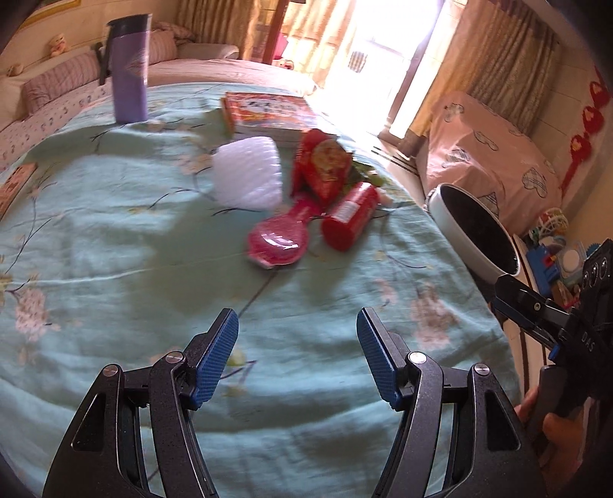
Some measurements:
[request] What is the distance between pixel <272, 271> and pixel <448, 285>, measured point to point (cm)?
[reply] Approx. 18.5 cm
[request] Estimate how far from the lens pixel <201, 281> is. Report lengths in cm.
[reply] Approx. 15.9 cm
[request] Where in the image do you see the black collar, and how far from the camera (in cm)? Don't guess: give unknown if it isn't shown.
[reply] unknown
